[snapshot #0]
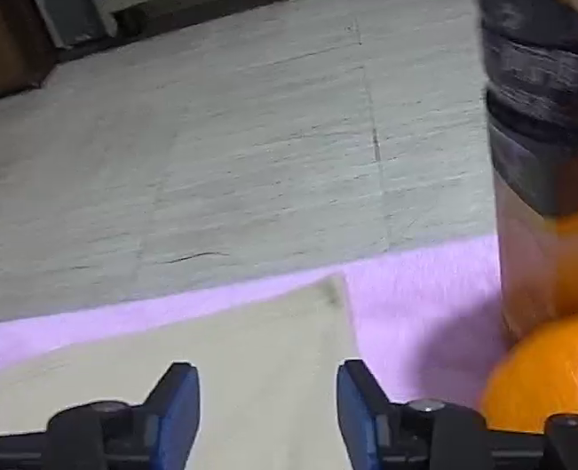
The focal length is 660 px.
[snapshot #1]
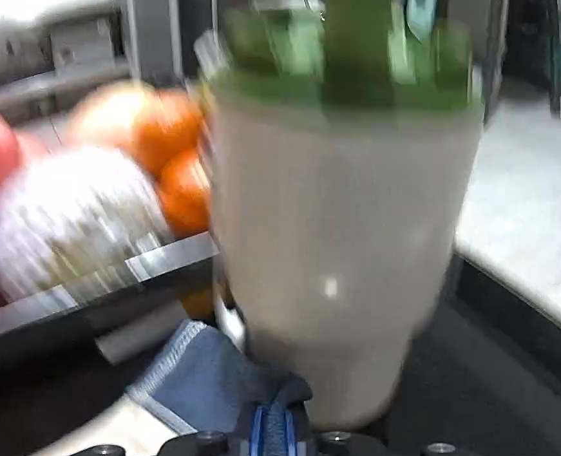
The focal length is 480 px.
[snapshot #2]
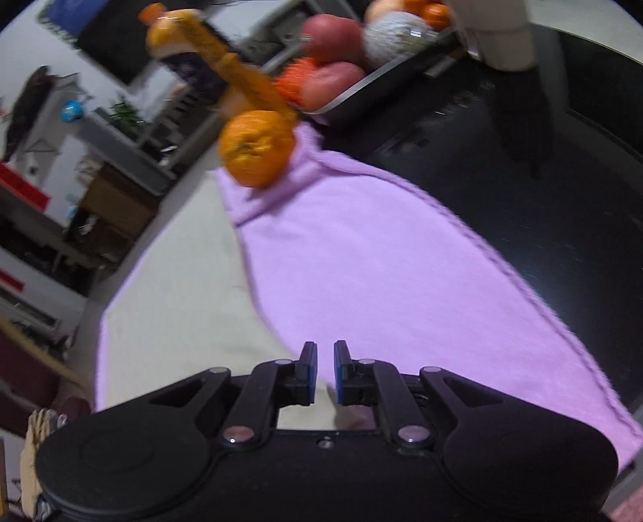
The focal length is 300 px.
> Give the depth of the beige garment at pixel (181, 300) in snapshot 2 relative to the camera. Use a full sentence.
The distance from the camera to the beige garment at pixel (181, 300) in snapshot 2 is 0.377 m.
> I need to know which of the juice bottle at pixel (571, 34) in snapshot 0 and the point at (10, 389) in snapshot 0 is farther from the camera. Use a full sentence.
Between the juice bottle at pixel (571, 34) in snapshot 0 and the point at (10, 389) in snapshot 0, the object deeper in the scene is the point at (10, 389) in snapshot 0.
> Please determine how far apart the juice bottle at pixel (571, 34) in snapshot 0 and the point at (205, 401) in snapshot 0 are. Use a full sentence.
The direct distance between the juice bottle at pixel (571, 34) in snapshot 0 and the point at (205, 401) in snapshot 0 works out to 0.286 m.
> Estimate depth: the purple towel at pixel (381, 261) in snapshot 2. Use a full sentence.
From where the picture was taken, the purple towel at pixel (381, 261) in snapshot 2 is about 0.224 m away.
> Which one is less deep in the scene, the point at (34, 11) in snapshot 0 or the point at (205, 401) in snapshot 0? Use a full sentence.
The point at (34, 11) in snapshot 0 and the point at (205, 401) in snapshot 0 differ in depth, and the closer of them is the point at (205, 401) in snapshot 0.
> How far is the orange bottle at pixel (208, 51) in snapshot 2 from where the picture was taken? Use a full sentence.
The distance between the lens and the orange bottle at pixel (208, 51) in snapshot 2 is 0.275 m.
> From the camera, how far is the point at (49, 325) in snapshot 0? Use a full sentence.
From the lens, the point at (49, 325) in snapshot 0 is about 0.484 m away.
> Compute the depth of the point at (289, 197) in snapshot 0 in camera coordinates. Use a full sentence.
From the lens, the point at (289, 197) in snapshot 0 is about 1.236 m away.
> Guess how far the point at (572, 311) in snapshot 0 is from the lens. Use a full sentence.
In camera coordinates, the point at (572, 311) in snapshot 0 has a depth of 0.297 m.
